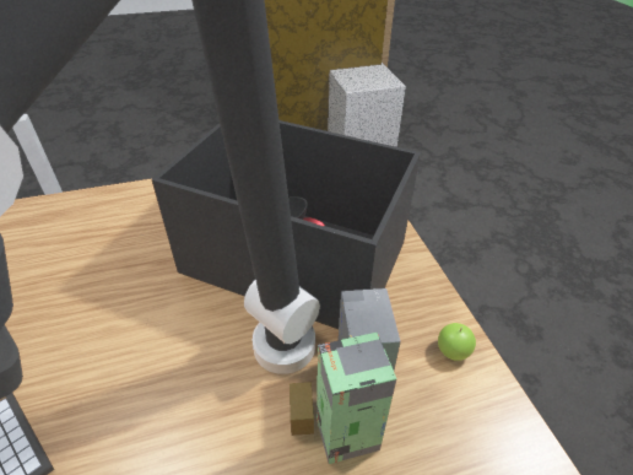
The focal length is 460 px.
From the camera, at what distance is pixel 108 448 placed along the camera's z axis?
2.132 ft

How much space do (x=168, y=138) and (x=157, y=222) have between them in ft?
6.376

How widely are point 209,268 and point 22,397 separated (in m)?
0.338

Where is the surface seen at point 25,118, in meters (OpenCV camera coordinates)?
(-1.002, -0.409, 1.587)

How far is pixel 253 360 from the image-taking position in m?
0.754

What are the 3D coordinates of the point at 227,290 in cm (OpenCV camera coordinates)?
(-16.6, 9.8, 86.1)

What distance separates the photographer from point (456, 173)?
2.529 meters

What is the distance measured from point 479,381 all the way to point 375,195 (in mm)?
381

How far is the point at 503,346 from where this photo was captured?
1.708 metres

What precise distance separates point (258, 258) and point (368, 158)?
367 millimetres

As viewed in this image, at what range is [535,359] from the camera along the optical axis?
1.671 metres

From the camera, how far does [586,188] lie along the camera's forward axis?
2.439 metres

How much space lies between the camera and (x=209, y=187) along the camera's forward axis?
2.939 ft

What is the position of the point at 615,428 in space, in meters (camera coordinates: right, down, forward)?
(0.964, 0.618, 1.483)

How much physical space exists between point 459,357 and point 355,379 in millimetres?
280

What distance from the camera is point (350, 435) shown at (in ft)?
1.931

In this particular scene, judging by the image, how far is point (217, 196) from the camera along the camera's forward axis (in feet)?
2.338
